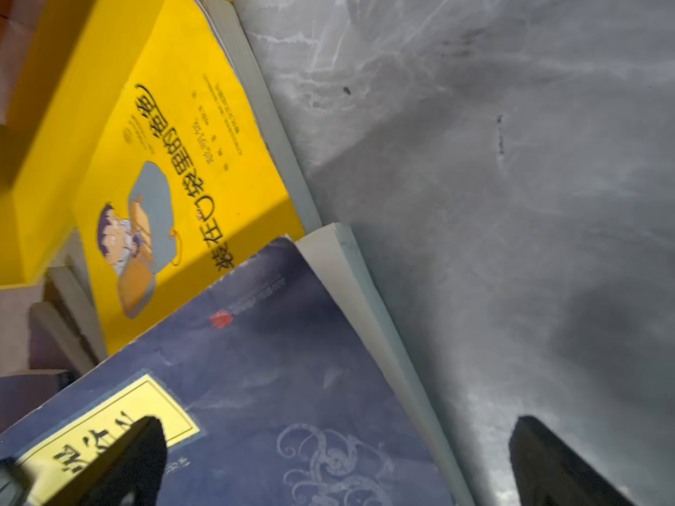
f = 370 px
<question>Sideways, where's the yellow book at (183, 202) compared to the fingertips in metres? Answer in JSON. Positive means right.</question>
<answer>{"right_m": -0.084}</answer>
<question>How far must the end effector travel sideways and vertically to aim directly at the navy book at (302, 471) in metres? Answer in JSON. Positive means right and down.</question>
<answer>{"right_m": -0.011, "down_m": 0.049}</answer>
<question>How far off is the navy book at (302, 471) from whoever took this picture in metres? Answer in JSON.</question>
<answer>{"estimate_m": 0.135}</answer>
